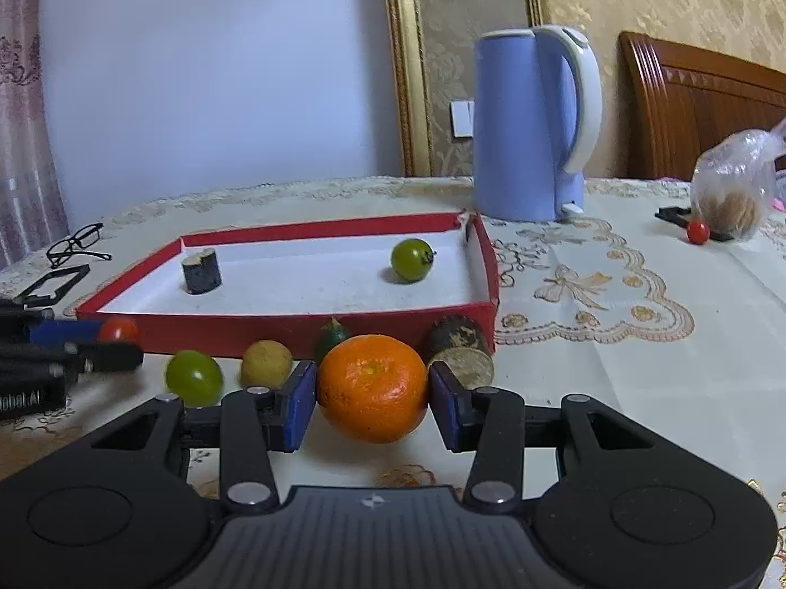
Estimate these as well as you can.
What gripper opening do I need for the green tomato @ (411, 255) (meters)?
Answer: 0.033 meters.
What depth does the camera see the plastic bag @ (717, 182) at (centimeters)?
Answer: 32.1 centimeters.
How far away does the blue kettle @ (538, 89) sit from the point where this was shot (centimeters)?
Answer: 41.6 centimeters.
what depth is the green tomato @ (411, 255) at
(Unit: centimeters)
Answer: 33.0 centimeters.
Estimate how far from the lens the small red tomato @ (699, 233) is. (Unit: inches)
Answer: 13.4 inches.
